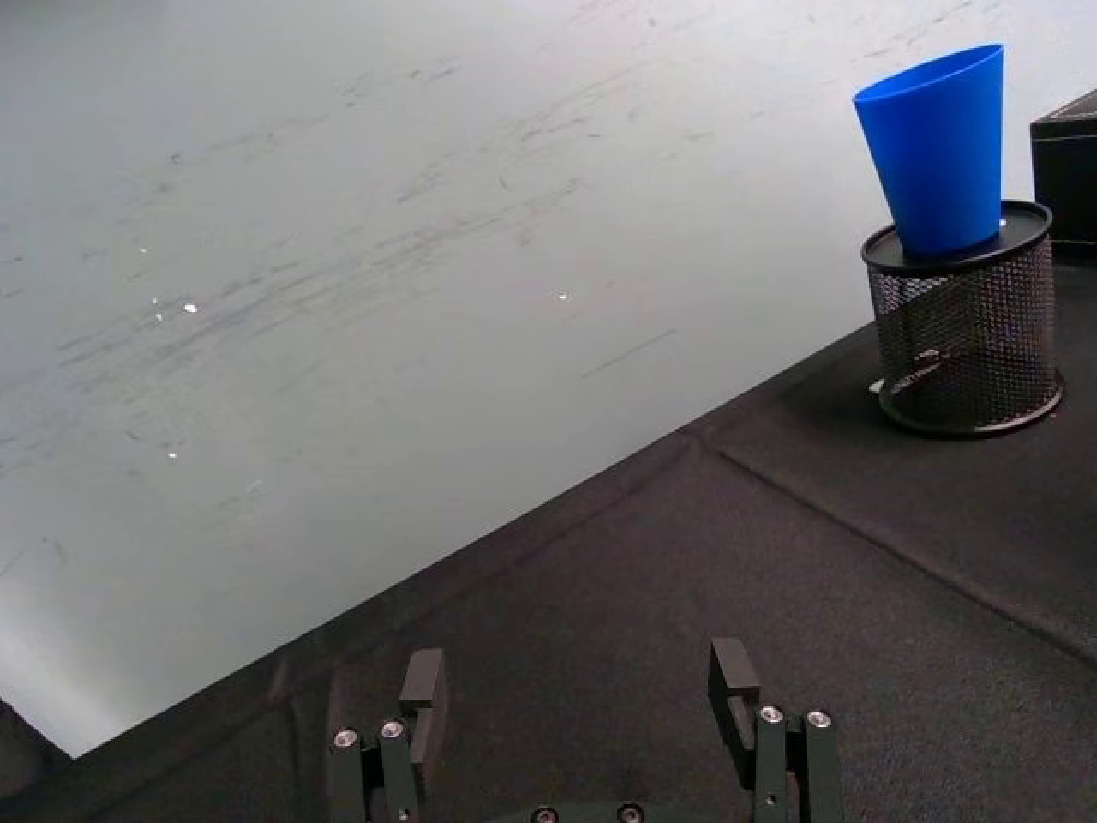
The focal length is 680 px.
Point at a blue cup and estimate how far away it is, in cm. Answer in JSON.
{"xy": [931, 119], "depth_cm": 29.8}
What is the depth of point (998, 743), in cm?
22.0
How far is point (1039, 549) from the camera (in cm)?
27.7
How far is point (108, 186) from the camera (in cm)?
55.3
